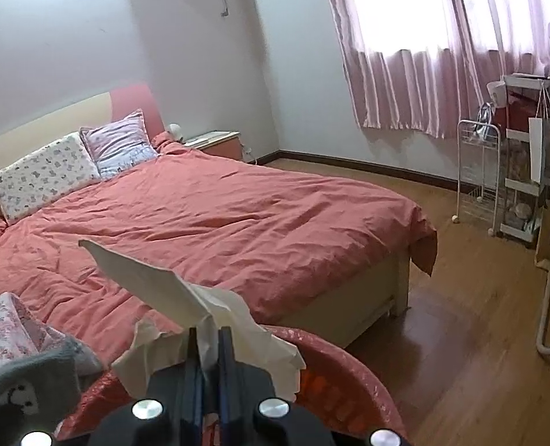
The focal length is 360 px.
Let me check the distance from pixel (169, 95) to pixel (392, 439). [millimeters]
I'd say 2814 millimeters.

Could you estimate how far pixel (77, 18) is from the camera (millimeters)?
Approximately 1956 millimeters.

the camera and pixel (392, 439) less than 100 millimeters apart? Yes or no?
yes

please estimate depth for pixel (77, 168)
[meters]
I'd say 1.960 meters.

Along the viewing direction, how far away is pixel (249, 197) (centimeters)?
About 131.4 centimeters.

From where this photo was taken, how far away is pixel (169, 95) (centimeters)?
255.0 centimeters from the camera.

